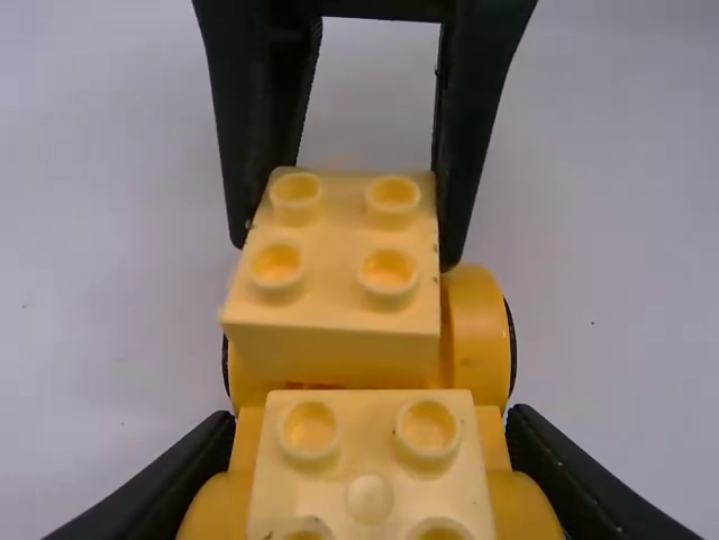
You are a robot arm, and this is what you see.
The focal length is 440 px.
Q: distance camera pixel (30, 443)
(Unit: cm)
A: Approx. 10.2 cm
Q: At what distance from the camera does pixel (370, 266) appear? (Unit: cm)
A: Approx. 7.4 cm
Q: Say whether pixel (316, 437) is located less than 9 cm from the camera that shot this.
A: Yep
